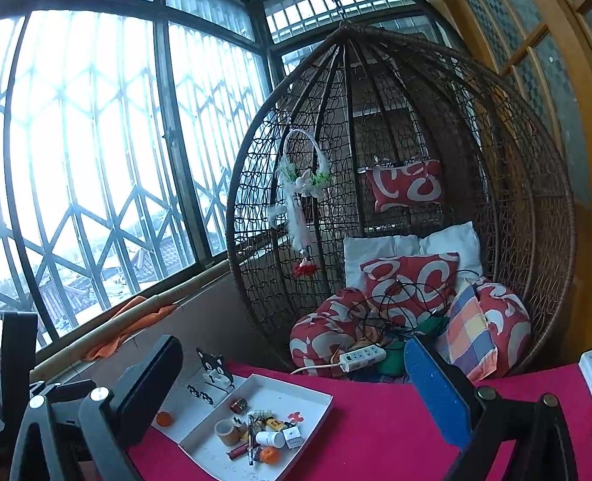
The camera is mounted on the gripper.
Measure the straight-line distance from the spot at pixel [346, 422] to the tray at pixel [218, 459]. 30 centimeters
How far off is the spot at pixel [369, 179] from whoever took this picture? 102 centimeters
Compute the depth of the spot at pixel [333, 388] in camera coordinates. 59 centimeters
Could you estimate how far the tray at pixel [218, 459] is from the camera? 42 centimeters
What's the depth of the spot at pixel [104, 332] in this frame? 54 centimeters
farther from camera: the spot at pixel [270, 229] or the spot at pixel [336, 69]? the spot at pixel [270, 229]
